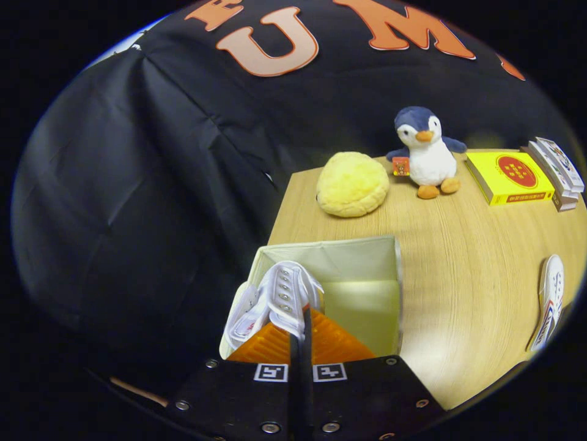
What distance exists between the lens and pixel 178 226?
674mm

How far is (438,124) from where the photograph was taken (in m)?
0.273

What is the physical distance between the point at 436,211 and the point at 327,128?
1.634 feet

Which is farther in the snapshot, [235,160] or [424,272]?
[235,160]

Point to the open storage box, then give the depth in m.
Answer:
(358, 269), 0.281 m

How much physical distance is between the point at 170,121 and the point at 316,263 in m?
0.810

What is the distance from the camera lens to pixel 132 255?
509mm

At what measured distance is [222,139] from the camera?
0.742 metres

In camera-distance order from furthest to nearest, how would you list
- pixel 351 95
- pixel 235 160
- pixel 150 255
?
pixel 235 160
pixel 150 255
pixel 351 95

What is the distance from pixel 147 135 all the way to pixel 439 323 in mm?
1032

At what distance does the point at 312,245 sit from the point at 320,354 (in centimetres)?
18.0

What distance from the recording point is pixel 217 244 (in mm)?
837

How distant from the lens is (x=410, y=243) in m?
0.339

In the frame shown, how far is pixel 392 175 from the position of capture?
46.7cm

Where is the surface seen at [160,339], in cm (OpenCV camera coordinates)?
(-49.5, 48.5, 48.3)

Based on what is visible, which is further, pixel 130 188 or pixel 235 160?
pixel 235 160

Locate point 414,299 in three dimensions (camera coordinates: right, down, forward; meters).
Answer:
(0.201, 0.149, 0.268)

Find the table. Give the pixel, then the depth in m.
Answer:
(452, 257), 0.275 m

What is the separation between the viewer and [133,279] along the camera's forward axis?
491 millimetres
